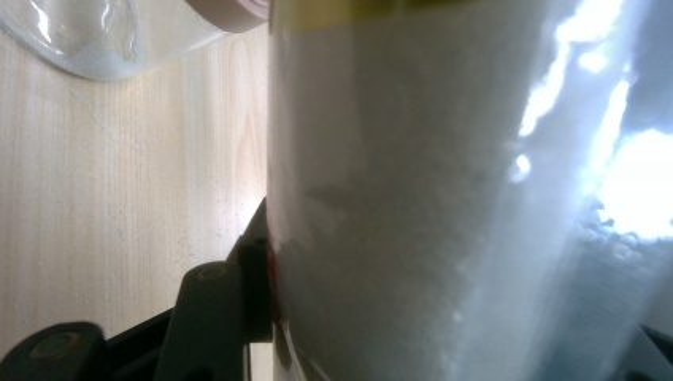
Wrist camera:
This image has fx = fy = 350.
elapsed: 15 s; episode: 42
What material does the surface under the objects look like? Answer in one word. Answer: Wood
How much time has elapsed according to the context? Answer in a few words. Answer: 15 seconds
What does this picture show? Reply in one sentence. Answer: A shiny, whitish cylindrical object fills much of the view close to the camera, with black gripper parts at the bottom and a clear container at the top left on a light wood-grain surface.
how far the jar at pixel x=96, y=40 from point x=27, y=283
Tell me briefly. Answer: Around 113 mm.
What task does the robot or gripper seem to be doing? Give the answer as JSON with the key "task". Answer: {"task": "gripping or handling a whitish cylindrical object"}
